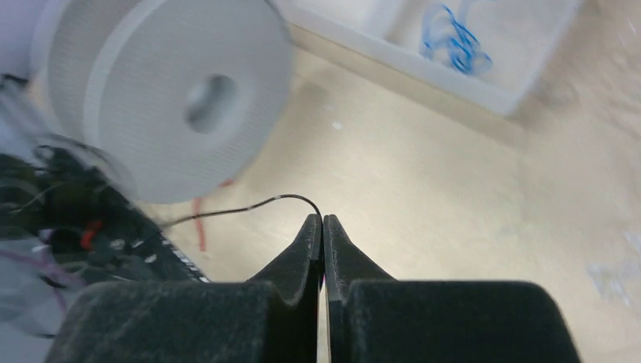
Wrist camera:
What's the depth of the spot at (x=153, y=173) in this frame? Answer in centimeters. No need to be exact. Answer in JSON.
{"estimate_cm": 28}
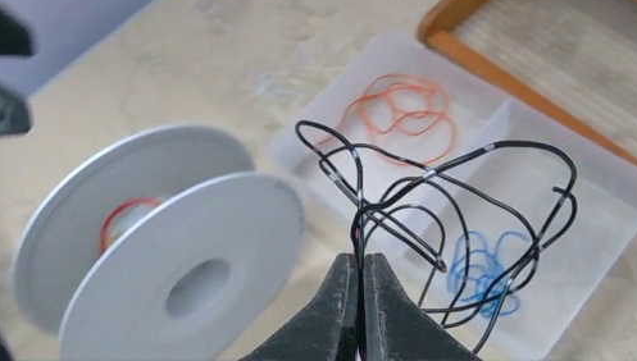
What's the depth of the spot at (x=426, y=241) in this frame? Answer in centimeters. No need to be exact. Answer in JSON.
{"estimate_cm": 48}
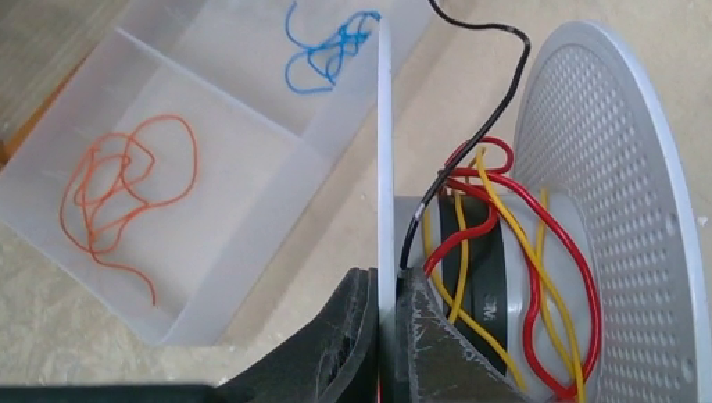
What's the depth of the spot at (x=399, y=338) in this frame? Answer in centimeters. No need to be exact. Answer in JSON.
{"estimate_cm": 10}
